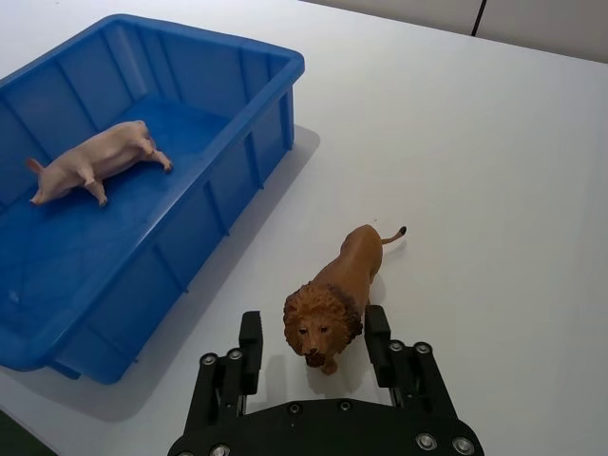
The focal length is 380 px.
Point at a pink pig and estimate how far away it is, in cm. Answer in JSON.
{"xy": [89, 164], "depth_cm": 26.1}
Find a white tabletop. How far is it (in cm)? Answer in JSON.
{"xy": [493, 142], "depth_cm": 30.5}
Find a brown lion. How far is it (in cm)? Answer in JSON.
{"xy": [338, 285], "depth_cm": 16.9}
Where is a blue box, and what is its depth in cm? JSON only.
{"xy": [215, 43], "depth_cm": 27.5}
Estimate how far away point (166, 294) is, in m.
0.211
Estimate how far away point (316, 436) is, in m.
0.102
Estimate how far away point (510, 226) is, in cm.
25.2
